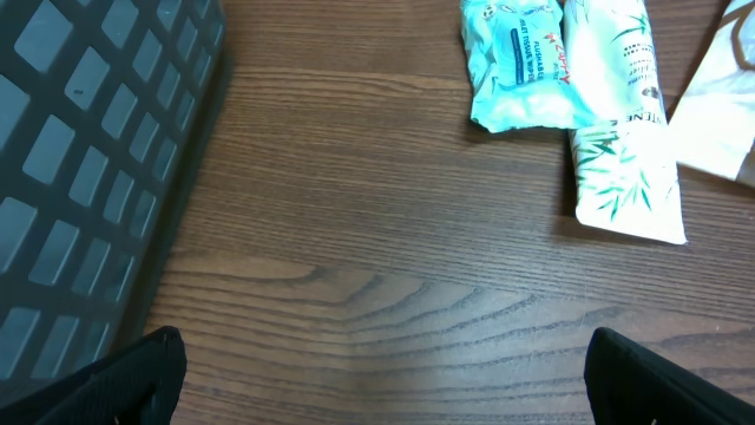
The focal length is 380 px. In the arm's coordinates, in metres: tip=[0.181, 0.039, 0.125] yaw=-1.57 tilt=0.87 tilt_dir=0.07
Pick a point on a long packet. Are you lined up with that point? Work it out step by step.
Long packet: pixel (622, 148)
Where the gripper would land if lowered straight down: (396, 367)
Error right in the picture ≈ 0.135 m
Error up in the picture ≈ 0.118 m
Picture right, in the arm's axes = (cos(yaw), sin(yaw)) = (cos(-1.57), sin(-1.57)) = (0.001, -1.000)
Picture up, in the arm's axes = (-sin(yaw), cos(yaw)) = (1.000, 0.001)
Move = error right × picture right + error up × picture up = 0.135 × (0.001, -1.000) + 0.118 × (1.000, 0.001) = (0.118, -0.135) m
Goal = tip + move = (0.181, 0.039) + (0.118, -0.135) = (0.299, -0.096) m
Length of the move = √(0.118² + (-0.135)²) = 0.179 m
Lined up (within 0.02 m)? 0.179 ≥ 0.02, so no
